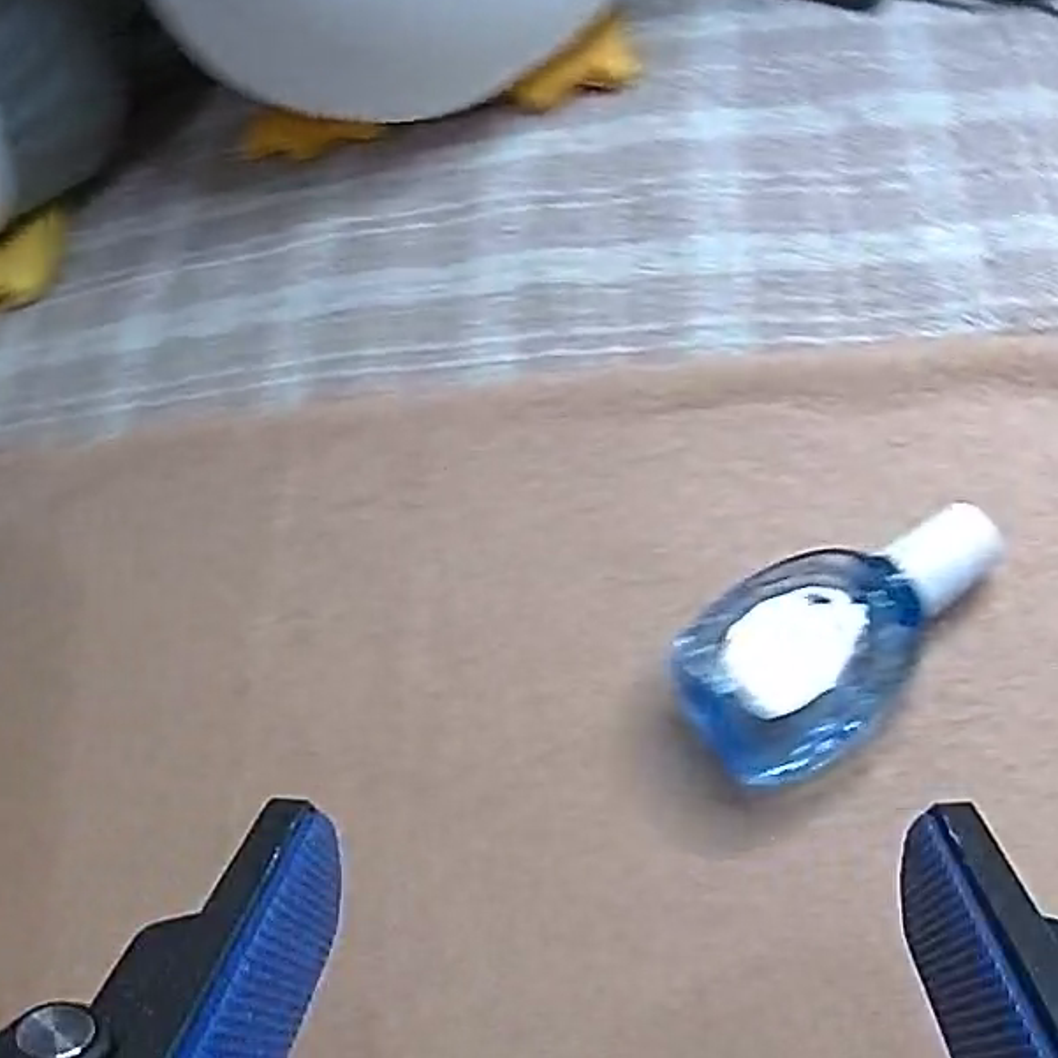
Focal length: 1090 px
* **the small blue eye-drop bottle breadth:** 0.027 metres
* **the white cap depth:** 0.170 metres
* **the white cap seen at (947, 550) distance from the small blue eye-drop bottle seen at (801, 653):** 0.031 metres
